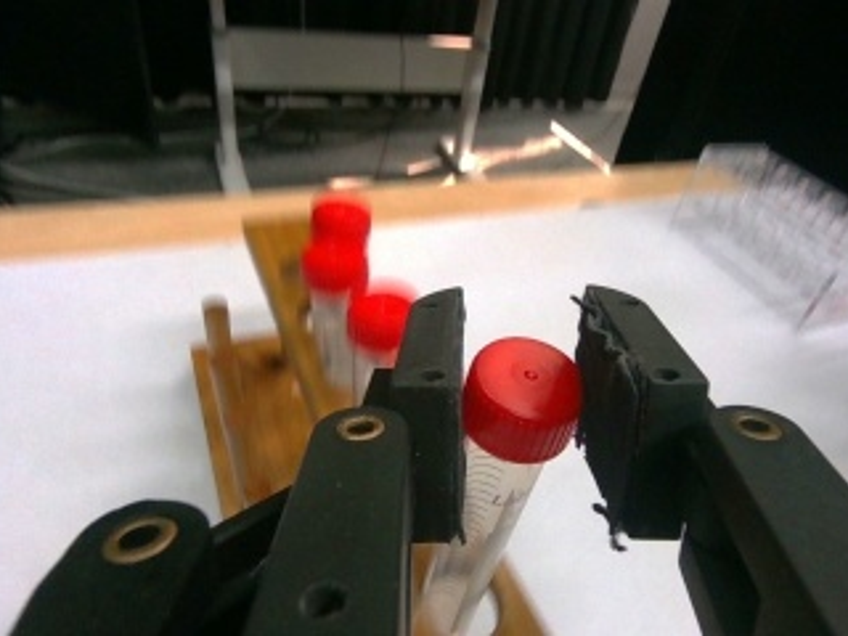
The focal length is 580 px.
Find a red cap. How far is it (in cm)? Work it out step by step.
Position in the image: (520, 404)
Endpoints: (522, 340), (522, 462)
Span in pixels = 462 - 340 = 122 px
Actual span ~ 2.0 cm
Depth = focal length * actual span / span in pixels = 580 * 2.0 / 122 = 9.5 cm
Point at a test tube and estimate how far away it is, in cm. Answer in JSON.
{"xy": [335, 261], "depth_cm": 17.6}
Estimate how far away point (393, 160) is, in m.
1.914
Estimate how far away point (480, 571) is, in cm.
11.8
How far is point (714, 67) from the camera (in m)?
1.421
